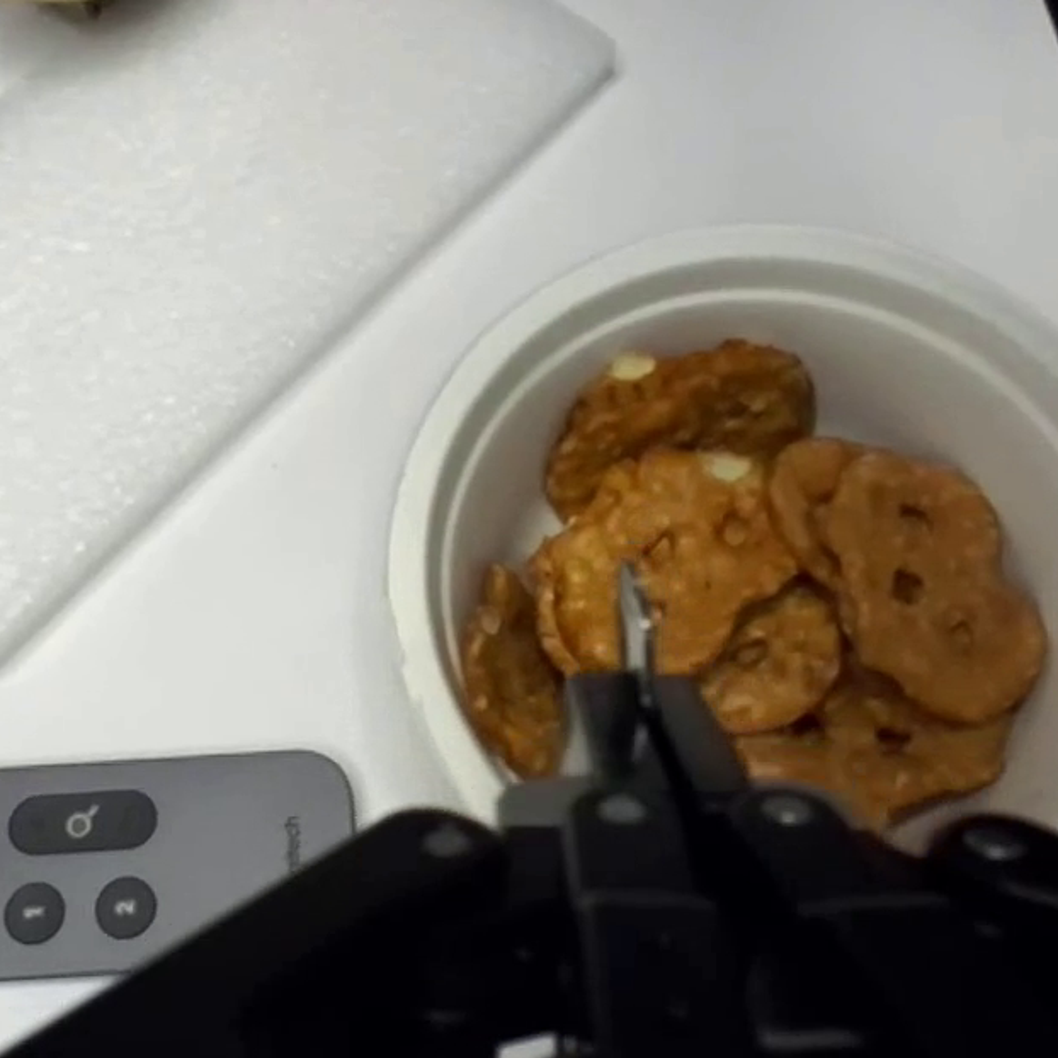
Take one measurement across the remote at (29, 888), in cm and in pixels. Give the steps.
Actual size ≈ 4.6 cm
Endpoints: (23, 767), (35, 978)
Size in the image = √((35 − 23)² + (978 − 767)²) = 211 px
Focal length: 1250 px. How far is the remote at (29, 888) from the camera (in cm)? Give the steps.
Depth = focal length × actual size ÷ size in the image = 1250 × 4.6 ÷ 211 = 27.3 cm
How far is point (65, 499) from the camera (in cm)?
29.9
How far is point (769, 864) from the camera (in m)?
0.118
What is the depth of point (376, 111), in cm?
33.3
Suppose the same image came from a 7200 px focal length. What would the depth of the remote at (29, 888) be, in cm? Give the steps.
Depth = focal length × actual size ÷ size in the image = 7200 × 4.6 ÷ 211 = 157.0 cm
